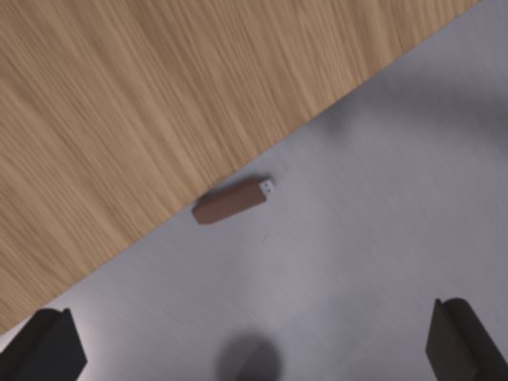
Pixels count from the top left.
Input: Say whether the arm needs to shift left or right to align with the plug.
Output: left
Input: How far must you still advance to be level with the plug? Measure in mm.
Output: 98 mm
